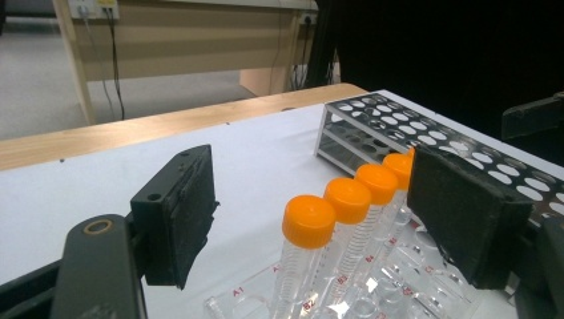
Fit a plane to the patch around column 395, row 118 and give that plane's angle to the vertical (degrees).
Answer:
88°
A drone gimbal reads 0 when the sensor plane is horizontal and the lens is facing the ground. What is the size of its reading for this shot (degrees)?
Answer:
56°
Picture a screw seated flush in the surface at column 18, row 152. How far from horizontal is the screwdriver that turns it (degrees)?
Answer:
88°
